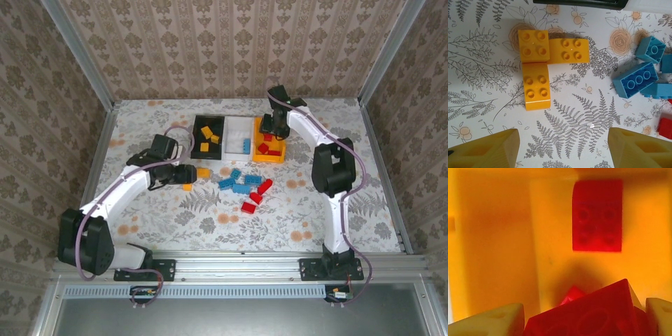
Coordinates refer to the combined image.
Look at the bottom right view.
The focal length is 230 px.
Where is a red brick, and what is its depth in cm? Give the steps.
Position in the image: (594, 316)
Edge pixels: (527, 322), (647, 322)
Span in pixels = 647 - 527 = 120 px
Physical span ~ 4.6 cm
Distance from the camera = focal length * physical span / span in pixels = 230 * 4.6 / 120 = 8.8 cm
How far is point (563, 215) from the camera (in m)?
0.168
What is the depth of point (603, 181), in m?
0.148
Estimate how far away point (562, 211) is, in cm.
16.8
